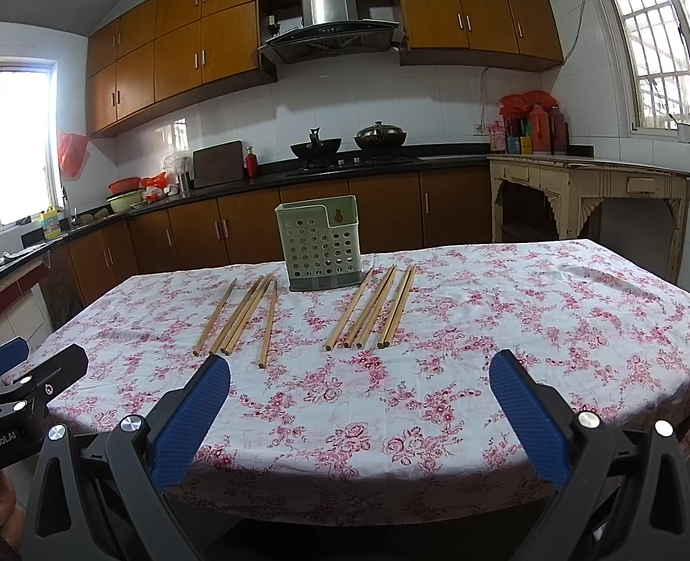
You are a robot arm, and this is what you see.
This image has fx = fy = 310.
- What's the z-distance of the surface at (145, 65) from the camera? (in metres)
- 1.500 metres
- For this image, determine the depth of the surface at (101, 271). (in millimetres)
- 1485 millimetres
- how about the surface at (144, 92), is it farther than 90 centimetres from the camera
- yes
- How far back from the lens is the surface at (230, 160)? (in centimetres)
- 206.1 centimetres
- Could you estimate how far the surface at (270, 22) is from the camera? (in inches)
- 62.8 inches
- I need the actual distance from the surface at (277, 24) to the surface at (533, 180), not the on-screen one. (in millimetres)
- 2019 millimetres
